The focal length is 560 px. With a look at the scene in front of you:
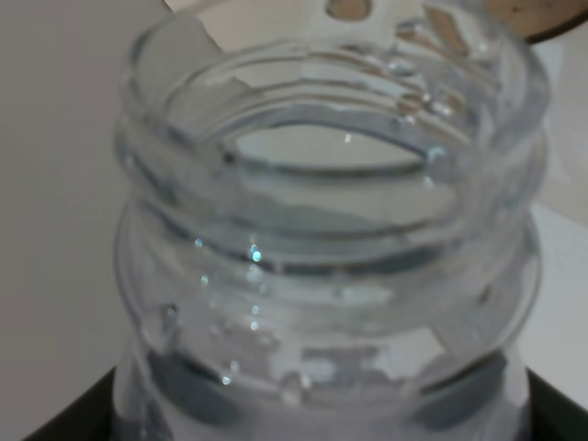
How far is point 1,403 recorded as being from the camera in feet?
0.901

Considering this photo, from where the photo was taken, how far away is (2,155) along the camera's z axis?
1.085 ft

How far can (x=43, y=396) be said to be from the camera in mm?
278

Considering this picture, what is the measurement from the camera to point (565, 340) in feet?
0.885

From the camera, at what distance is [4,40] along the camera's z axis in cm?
37.2
